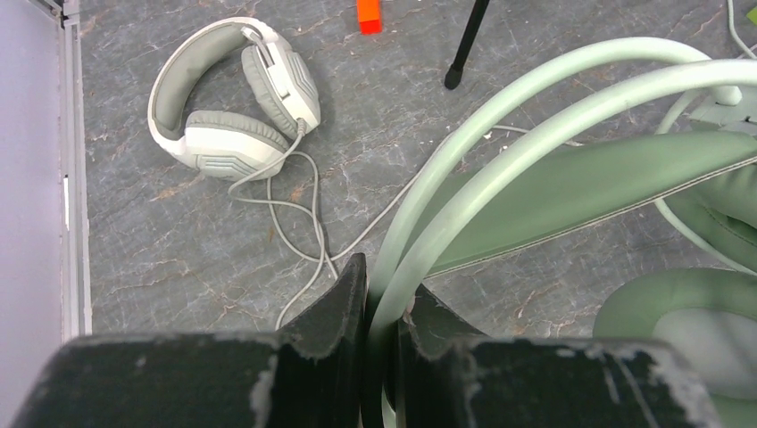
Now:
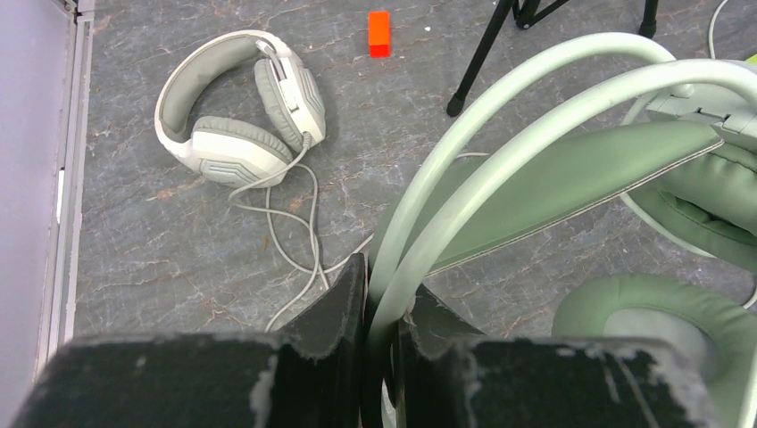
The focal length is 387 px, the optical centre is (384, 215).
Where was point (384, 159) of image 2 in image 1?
[383, 139]
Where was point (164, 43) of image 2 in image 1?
[152, 39]
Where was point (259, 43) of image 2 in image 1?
[244, 30]
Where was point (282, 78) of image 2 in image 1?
[270, 65]
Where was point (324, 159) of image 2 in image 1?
[322, 144]
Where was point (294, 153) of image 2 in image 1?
[289, 141]
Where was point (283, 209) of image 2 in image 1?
[285, 199]
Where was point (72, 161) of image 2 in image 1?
[74, 168]
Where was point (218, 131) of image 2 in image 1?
[210, 125]
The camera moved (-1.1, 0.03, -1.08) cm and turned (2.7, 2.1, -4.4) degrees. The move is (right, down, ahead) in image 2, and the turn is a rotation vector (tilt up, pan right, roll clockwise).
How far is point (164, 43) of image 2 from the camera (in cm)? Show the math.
In image 1: (152, 39)
Lens distortion: small
Corrected for the turn = (152, 39) rotated by (-2.7, -2.1, 4.4) degrees = (151, 39)
Disparity in x = 151 - 164 = -13 px
Pixels from centre = 151 - 384 = -233 px
Depth = (focal length · move right - pixels from centre · move ahead) / disparity = (387 · (-1.1) - (-233) · (-1.08)) / (-13) = (-425.7 - 251.64) / (-13) = -677.34 / (-13) = 52.1 cm
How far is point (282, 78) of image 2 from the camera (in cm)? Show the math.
In image 1: (270, 65)
Lens distortion: small
Corrected for the turn = (270, 65) rotated by (-2.7, -2.1, 4.4) degrees = (268, 75)
Disparity in x = 268 - 282 = -14 px
Pixels from centre = 268 - 384 = -116 px
Depth = (focal length · move right - pixels from centre · move ahead) / disparity = (387 · (-1.1) - (-116) · (-1.08)) / (-14) = (-425.7 - 125.28) / (-14) = -550.98 / (-14) = 39.4 cm
